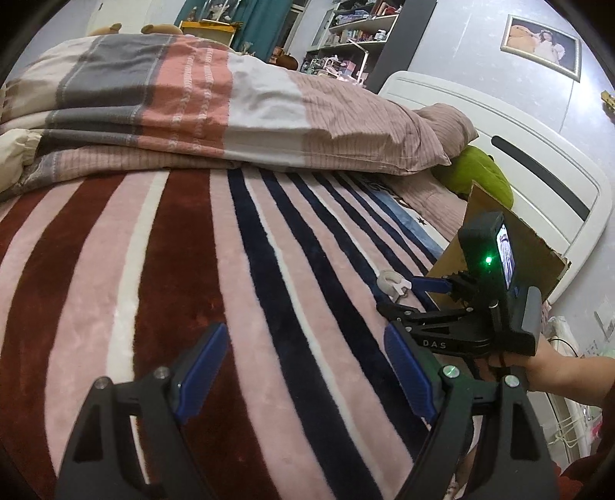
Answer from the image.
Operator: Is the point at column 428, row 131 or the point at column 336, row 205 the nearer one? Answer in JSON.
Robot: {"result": "point at column 336, row 205"}
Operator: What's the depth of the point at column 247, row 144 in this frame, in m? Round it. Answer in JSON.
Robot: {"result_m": 0.37}
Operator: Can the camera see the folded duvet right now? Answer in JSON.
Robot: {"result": true}
